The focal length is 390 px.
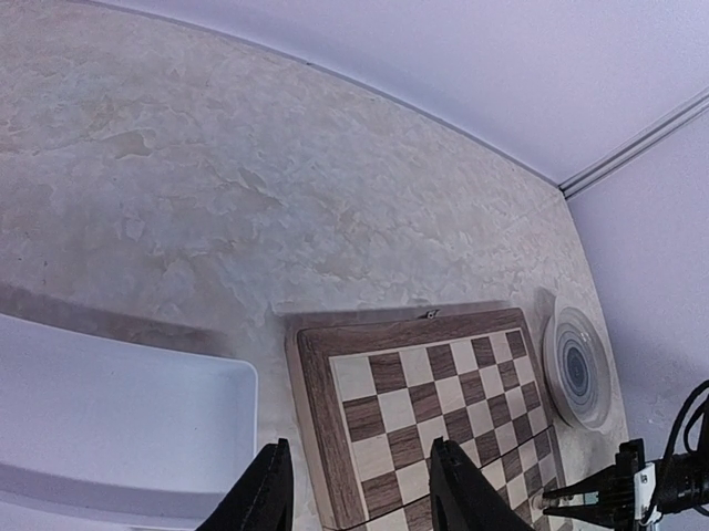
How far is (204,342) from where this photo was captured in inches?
9.87

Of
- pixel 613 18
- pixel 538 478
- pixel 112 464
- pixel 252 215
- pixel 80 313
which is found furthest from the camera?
pixel 613 18

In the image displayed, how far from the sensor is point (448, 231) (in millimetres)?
452

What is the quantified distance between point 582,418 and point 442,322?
296mm

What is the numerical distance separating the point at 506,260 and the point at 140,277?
0.438 m

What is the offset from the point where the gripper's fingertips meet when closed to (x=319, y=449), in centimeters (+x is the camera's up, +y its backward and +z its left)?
(-7.1, -14.4, 2.5)

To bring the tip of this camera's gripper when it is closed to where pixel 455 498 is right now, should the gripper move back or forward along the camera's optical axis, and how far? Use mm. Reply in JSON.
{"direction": "back", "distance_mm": 22}

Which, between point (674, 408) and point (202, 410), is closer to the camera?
point (202, 410)

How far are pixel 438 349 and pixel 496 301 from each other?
0.517 ft

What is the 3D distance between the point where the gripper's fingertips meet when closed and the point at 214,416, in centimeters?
17.2

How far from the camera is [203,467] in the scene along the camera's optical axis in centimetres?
21.2

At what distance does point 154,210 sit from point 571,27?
0.563 m

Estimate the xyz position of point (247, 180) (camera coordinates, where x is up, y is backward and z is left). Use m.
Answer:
(0.074, -0.324, 0.093)

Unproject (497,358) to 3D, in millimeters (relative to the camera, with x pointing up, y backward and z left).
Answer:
(-94, -371, -143)

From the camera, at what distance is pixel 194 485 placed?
8.01 inches

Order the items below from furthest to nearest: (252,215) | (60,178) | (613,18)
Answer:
(613,18) → (252,215) → (60,178)

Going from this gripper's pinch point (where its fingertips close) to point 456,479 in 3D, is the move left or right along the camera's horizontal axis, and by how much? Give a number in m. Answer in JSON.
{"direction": "right", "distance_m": 0.020}

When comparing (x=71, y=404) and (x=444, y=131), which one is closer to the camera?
(x=71, y=404)

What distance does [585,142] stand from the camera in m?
0.668

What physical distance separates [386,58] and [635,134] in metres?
0.565

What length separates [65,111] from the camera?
0.809ft

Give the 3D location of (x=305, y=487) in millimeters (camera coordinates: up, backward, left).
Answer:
(-155, -243, 36)

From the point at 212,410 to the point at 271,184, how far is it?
0.652 ft

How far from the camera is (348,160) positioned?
1.330 ft

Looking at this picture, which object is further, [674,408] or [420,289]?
[674,408]

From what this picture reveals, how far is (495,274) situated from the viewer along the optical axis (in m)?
0.472

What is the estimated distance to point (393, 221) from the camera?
1.324ft
